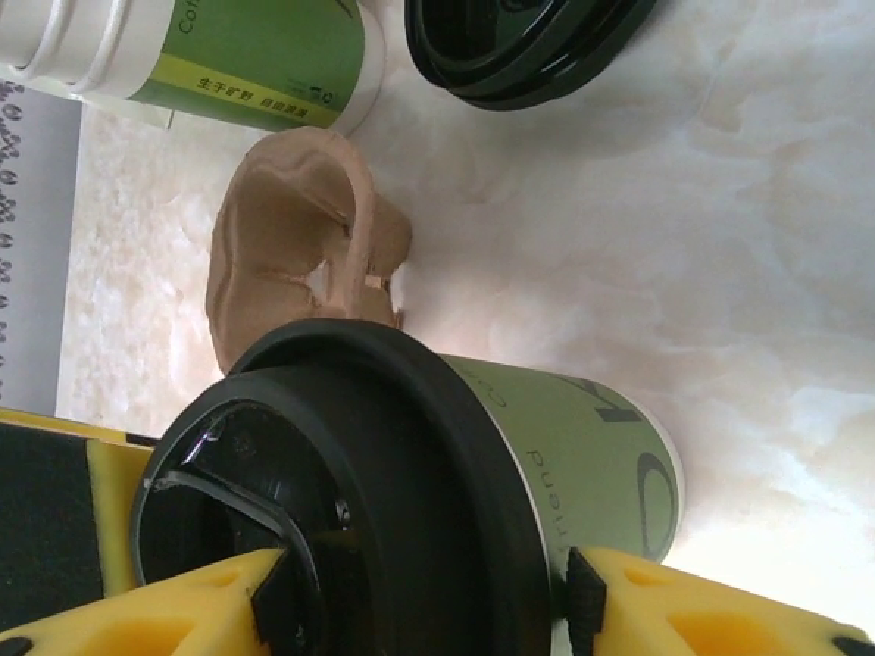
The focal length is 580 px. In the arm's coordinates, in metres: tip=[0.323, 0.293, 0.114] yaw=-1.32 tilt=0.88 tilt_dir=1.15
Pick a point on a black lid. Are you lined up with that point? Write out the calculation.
Black lid: at (371, 486)
Going straight down, the gripper lands at: (433, 577)
Offset right in the image ≈ 0.006 m (measured parallel to the ground, though from here the point appears left of the landing spot)
Offset up in the image ≈ 0.018 m
Image right, in the arm's axes = (cos(yaw), sin(yaw)) = (cos(-1.32), sin(-1.32)) = (0.248, -0.969)
Image up, in the arm's axes = (-sin(yaw), cos(yaw)) = (0.969, 0.248)
Move = offset right × image right + offset up × image up = 0.006 × (0.248, -0.969) + 0.018 × (0.969, 0.248) = (0.019, -0.001) m
Goal = tip + move = (0.323, 0.293) + (0.019, -0.001) = (0.342, 0.292) m
Distance to move = √(0.019² + (-0.001)²) = 0.019 m
Lined up (within 0.02 m)? 0.019 < 0.02, so yes
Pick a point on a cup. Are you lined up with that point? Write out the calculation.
Cup: at (584, 449)
Going straight down, the gripper lands at: (433, 577)
Offset right in the image ≈ 0.009 m
Offset up in the image ≈ 0.019 m
Image right, in the arm's axes = (cos(yaw), sin(yaw)) = (cos(-1.32), sin(-1.32)) = (0.248, -0.969)
Image up, in the arm's axes = (-sin(yaw), cos(yaw)) = (0.969, 0.248)
Move = offset right × image right + offset up × image up = 0.009 × (0.248, -0.969) + 0.019 × (0.969, 0.248) = (0.021, -0.004) m
Goal = tip + move = (0.323, 0.293) + (0.021, -0.004) = (0.344, 0.289) m
Distance to move = √(0.021² + (-0.004)²) = 0.021 m
Lined up (within 0.02 m)? 0.021 ≥ 0.02, so no
